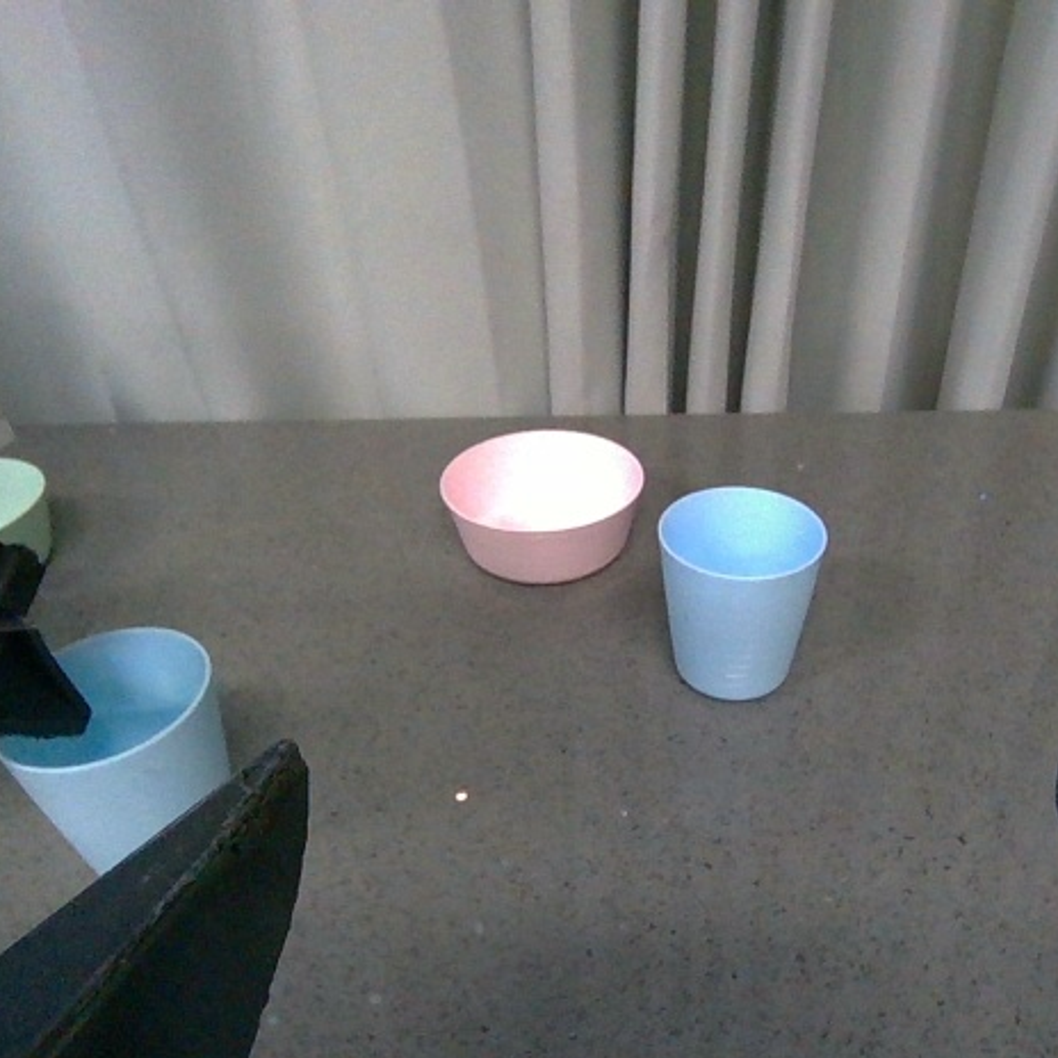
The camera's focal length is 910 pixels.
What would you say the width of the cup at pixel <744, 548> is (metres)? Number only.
0.064
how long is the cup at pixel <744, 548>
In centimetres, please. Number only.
10.3
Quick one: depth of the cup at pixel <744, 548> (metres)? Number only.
0.455
